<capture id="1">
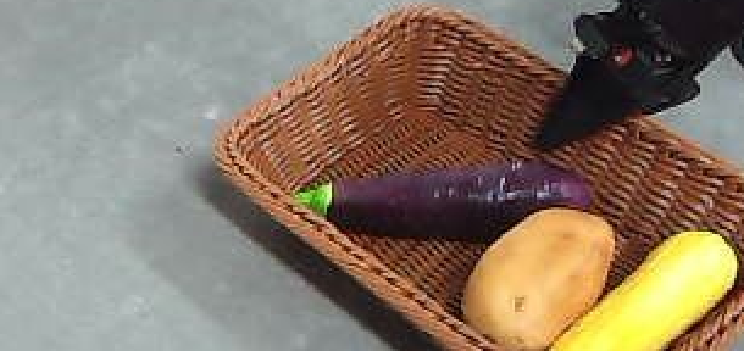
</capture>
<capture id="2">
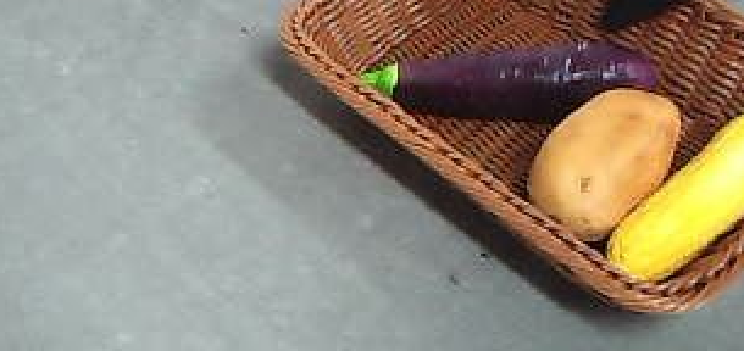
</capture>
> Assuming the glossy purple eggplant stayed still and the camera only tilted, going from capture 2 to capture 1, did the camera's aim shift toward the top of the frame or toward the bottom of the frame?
toward the top of the frame
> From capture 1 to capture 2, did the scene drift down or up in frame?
up
